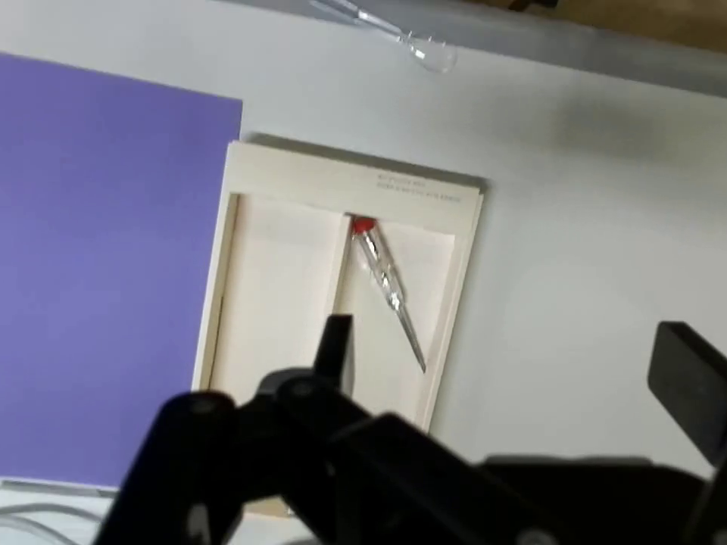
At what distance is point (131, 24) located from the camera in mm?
406

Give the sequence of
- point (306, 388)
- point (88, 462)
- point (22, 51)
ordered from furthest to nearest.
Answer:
point (88, 462), point (22, 51), point (306, 388)

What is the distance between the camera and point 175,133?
419 millimetres

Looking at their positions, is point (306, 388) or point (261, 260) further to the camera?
point (261, 260)

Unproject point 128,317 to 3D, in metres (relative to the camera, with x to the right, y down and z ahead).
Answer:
(-0.181, 0.035, 0.444)

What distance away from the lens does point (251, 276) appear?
43.3cm

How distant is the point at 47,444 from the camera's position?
1.505 ft

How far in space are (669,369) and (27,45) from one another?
1.478 feet

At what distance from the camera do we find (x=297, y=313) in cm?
43.9

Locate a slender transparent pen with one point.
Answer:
[385, 273]

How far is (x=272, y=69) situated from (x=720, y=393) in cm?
37.0

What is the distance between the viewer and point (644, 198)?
43.1 centimetres

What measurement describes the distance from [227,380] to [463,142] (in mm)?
261

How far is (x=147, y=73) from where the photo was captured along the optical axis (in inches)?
16.19

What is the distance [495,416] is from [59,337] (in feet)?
1.16

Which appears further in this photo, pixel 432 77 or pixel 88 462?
pixel 88 462

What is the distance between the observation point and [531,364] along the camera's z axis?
1.495 feet

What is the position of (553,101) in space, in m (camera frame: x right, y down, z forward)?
(0.146, -0.131, 0.417)
